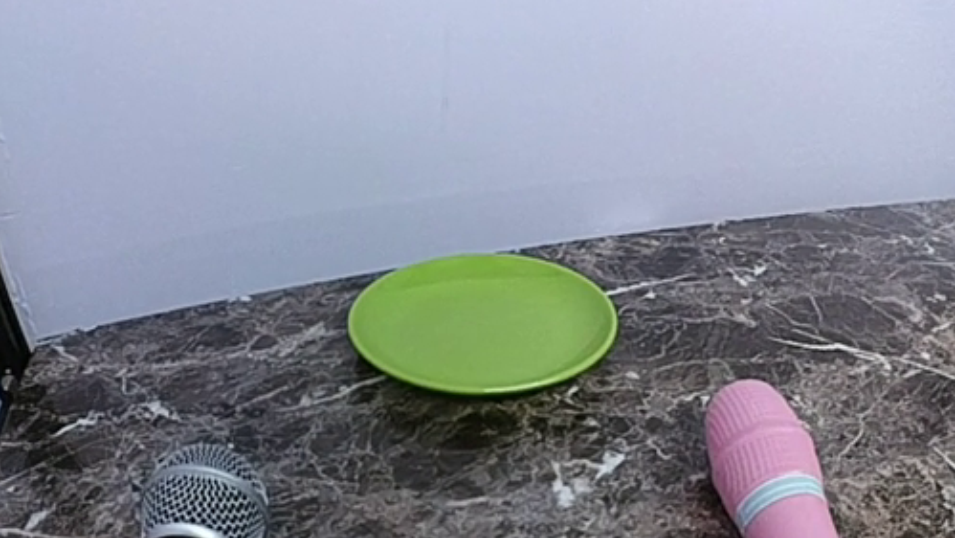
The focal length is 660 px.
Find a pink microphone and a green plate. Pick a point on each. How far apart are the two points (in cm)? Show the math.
Pink microphone: at (762, 452), depth ≈ 22.9 cm
Green plate: at (473, 322), depth ≈ 38.0 cm
Offset in the image plane ≈ 11.7 cm
Depth offset = 38.0 - 22.9 = 15.1 cm
Straight-line distance = √(offset in the image plane² + depth offset²) = √(11.7² + 15.1²) = 19.1 cm
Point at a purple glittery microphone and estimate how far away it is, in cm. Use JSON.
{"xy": [205, 498], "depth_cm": 21.7}
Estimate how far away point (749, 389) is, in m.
0.258
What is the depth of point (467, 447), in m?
0.302
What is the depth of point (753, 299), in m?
0.406
